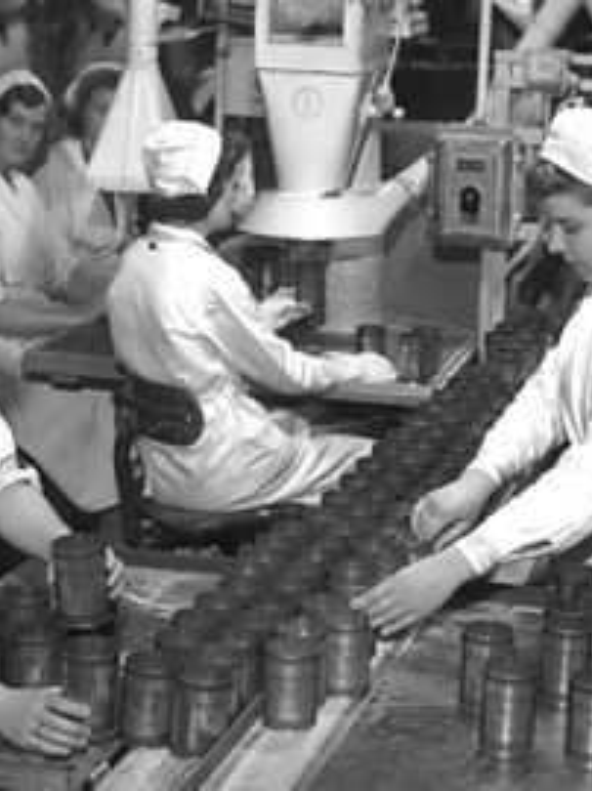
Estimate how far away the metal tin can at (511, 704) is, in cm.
219.3
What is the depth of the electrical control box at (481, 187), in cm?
392.2
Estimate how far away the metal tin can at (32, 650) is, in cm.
227.1
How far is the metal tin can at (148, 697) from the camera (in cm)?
218.9
